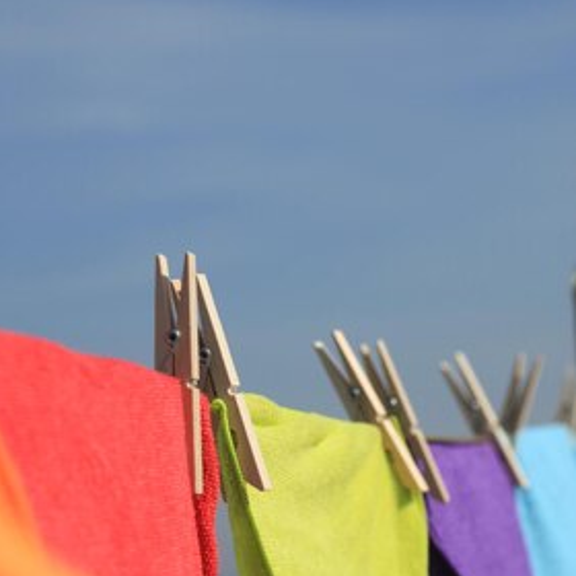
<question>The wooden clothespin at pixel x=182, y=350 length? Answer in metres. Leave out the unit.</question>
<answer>0.074</answer>
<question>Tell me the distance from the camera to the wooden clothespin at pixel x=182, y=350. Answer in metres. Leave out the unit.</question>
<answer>1.026</answer>
